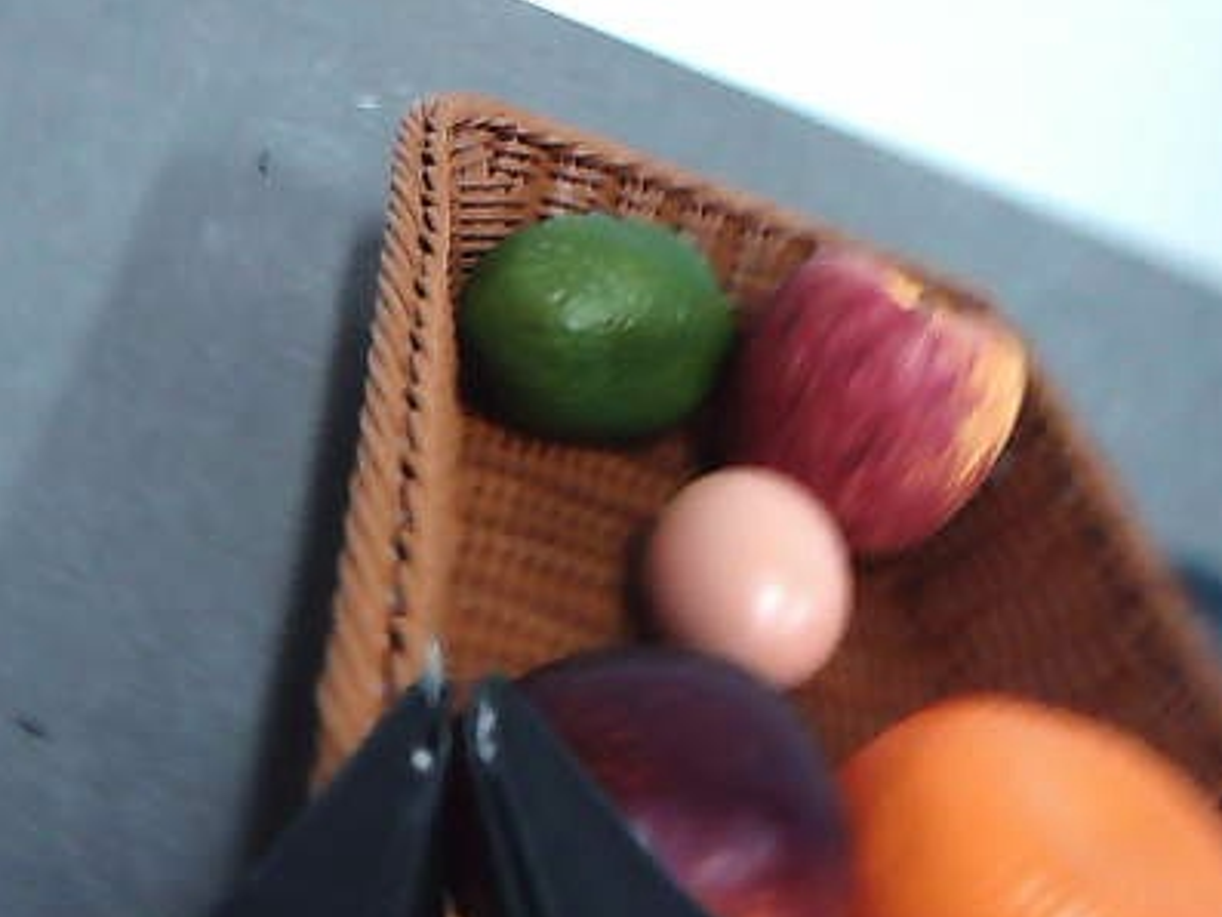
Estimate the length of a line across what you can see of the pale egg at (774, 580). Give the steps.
True size: about 4.5 cm
Edge pixels: (654, 531), (851, 611)
Size in the image = sqrt((851 - 654)^2 + (611 - 531)^2) = 213 px
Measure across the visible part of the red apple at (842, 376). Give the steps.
True size: about 7.1 cm
Edge pixels: (756, 312), (983, 482)
Size in the image = sqrt((983 - 756)^2 + (482 - 312)^2) = 284 px
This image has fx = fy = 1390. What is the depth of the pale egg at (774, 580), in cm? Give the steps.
Distance = focal length * true size / size in the image = 1390 * 4.5 / 213 = 29.4 cm
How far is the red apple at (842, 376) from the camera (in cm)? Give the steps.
Distance = focal length * true size / size in the image = 1390 * 7.1 / 284 = 34.8 cm
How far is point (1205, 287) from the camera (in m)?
0.788
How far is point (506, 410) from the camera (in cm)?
35.3
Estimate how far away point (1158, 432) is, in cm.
58.4
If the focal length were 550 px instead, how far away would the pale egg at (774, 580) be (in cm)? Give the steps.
Distance = focal length * true size / size in the image = 550 * 4.5 / 213 = 11.6 cm
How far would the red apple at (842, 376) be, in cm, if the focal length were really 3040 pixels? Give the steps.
Distance = focal length * true size / size in the image = 3040 * 7.1 / 284 = 76.0 cm
